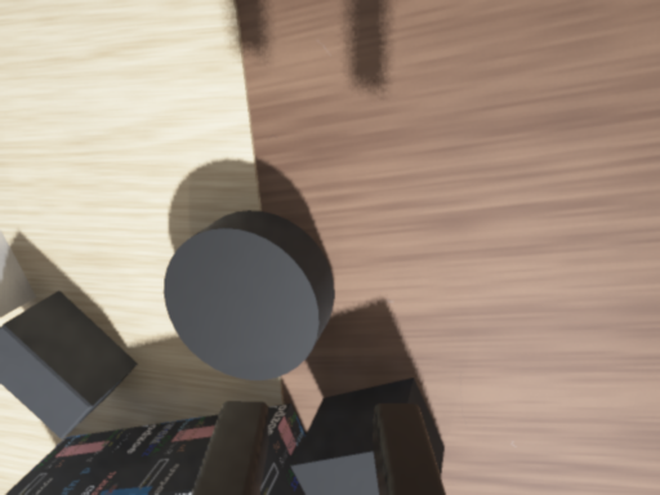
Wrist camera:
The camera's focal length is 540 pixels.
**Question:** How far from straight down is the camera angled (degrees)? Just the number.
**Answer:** 27

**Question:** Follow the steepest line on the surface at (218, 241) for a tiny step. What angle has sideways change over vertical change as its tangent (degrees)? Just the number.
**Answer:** 90

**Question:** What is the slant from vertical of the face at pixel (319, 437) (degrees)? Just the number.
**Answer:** 0

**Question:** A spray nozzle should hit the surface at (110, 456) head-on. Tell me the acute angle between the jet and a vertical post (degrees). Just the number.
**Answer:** 90

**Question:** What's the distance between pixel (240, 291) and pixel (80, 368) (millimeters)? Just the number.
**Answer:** 79

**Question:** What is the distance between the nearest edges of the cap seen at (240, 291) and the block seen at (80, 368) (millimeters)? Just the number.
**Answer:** 44

